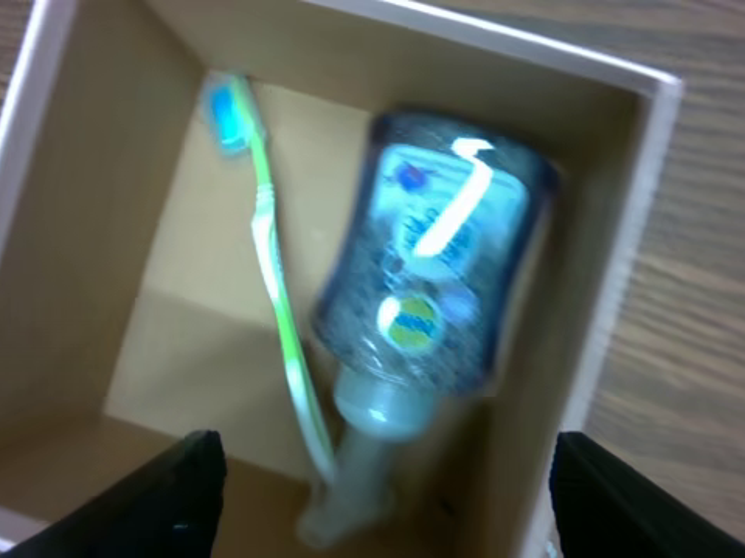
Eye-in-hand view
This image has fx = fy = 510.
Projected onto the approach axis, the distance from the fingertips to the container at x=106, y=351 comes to 13.2 cm.
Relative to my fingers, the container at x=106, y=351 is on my left.
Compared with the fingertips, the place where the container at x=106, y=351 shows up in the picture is higher.
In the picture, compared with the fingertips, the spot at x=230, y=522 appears lower.
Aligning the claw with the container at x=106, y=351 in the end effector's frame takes 13.2 cm left and 6.1 cm down.
